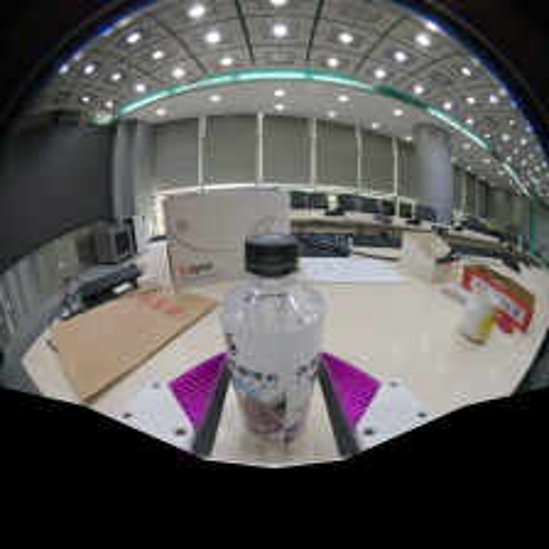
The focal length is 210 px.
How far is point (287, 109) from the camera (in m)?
3.793
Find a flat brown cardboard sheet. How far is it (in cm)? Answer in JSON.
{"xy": [123, 334], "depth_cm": 29.9}
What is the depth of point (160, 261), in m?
0.705
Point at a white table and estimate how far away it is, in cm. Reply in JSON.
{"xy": [393, 332], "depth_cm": 32.7}
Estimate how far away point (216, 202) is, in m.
0.455
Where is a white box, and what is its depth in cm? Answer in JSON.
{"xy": [221, 241], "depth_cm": 49.2}
